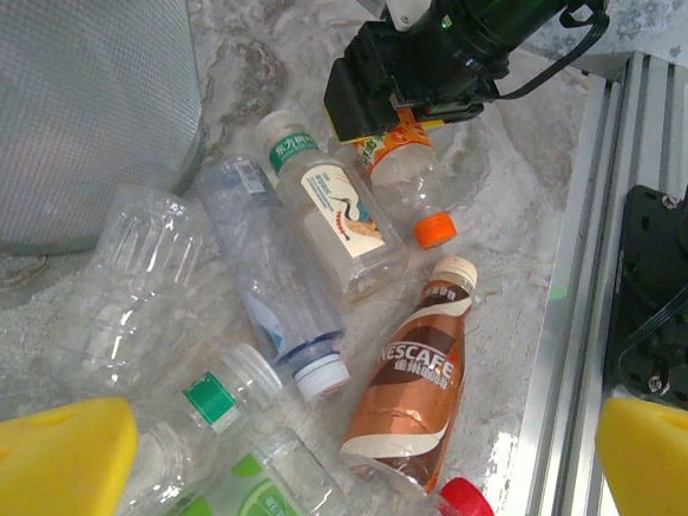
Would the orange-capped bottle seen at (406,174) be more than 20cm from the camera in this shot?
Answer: yes
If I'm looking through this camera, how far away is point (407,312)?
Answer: about 35.1cm
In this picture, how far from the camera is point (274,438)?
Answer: about 25.9cm
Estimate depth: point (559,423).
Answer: about 32.5cm
